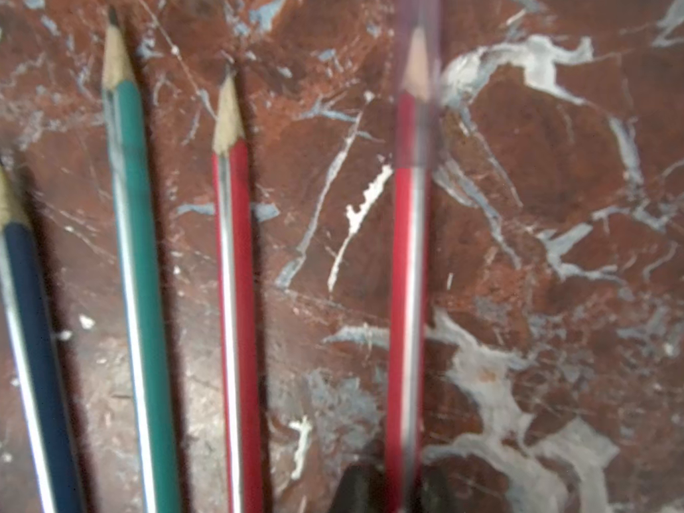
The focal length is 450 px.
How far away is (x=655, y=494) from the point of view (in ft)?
0.299

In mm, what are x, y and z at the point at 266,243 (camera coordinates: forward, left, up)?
(100, 16, 3)

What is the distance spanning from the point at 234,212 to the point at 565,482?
0.291 ft

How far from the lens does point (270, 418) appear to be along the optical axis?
0.103 meters

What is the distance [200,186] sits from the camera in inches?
4.01

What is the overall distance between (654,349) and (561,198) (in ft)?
0.117

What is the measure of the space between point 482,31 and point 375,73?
0.079ft

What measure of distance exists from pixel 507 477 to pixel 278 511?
0.051 metres

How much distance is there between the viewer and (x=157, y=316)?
10.2 cm

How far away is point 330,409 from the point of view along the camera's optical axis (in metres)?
0.101

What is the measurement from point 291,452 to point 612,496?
0.229 ft

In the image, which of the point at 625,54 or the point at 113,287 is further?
the point at 113,287

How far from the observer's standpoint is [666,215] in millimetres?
87

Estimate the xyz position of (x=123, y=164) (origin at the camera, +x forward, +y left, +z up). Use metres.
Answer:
(0.099, 0.045, 0.018)

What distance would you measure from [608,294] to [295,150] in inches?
2.86

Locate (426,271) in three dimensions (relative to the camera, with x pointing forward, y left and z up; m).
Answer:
(0.094, -0.018, -0.003)

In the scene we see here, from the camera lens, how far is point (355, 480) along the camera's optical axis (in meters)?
0.090

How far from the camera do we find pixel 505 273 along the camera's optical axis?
0.093 m

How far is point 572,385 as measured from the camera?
9.2 centimetres
